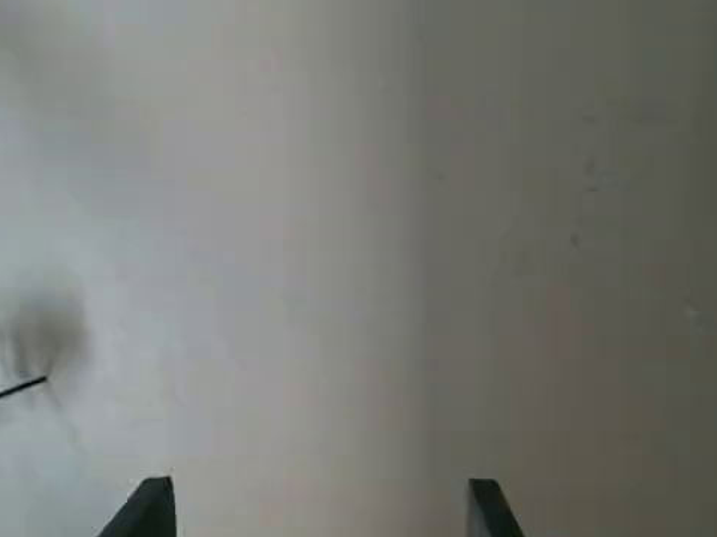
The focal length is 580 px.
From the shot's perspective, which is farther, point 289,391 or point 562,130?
point 289,391

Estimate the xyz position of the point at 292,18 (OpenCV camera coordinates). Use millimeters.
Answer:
(-53, -202, 475)

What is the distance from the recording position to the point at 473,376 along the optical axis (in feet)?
1.66

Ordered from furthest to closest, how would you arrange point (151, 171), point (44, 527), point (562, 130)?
point (44, 527) → point (151, 171) → point (562, 130)

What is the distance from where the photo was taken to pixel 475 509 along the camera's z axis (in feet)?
0.43

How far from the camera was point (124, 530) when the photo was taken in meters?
0.11

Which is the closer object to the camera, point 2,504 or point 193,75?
point 193,75

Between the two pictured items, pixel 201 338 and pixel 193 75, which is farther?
pixel 201 338

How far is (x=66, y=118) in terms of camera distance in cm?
50.4

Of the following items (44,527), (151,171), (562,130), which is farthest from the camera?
(44,527)

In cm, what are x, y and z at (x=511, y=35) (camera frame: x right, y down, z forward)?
(12.1, -18.4, 46.3)

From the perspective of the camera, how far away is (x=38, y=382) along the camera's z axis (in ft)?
1.78

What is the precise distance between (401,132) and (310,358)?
211 mm

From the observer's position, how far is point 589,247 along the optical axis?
18.98 inches

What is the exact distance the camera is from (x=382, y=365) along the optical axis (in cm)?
51.2

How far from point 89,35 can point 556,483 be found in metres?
0.56

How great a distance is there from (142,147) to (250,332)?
0.19 meters

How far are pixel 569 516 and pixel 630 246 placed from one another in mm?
250

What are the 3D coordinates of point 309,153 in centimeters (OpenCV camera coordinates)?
(-4.1, -9.6, 49.0)

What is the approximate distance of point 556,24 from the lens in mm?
459

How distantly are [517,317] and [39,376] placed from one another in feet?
1.46

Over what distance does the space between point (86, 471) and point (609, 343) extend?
502mm

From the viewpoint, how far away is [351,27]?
0.47 m
